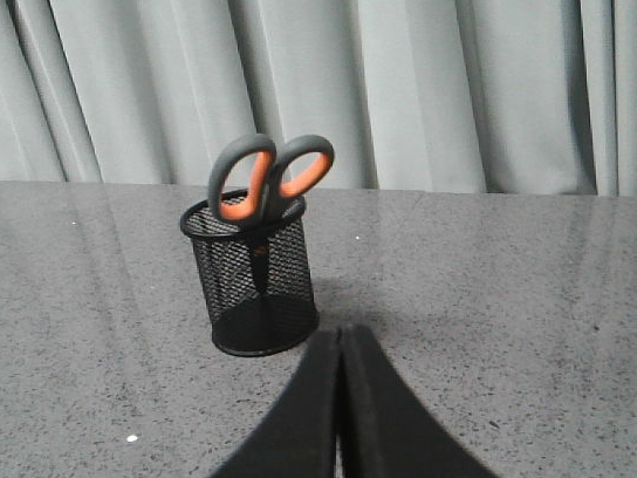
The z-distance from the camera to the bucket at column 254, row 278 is 38 cm.
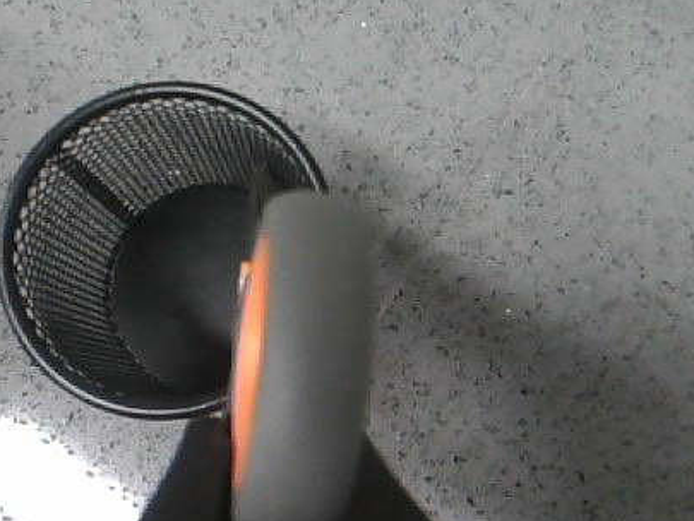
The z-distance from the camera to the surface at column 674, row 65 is 33 cm.
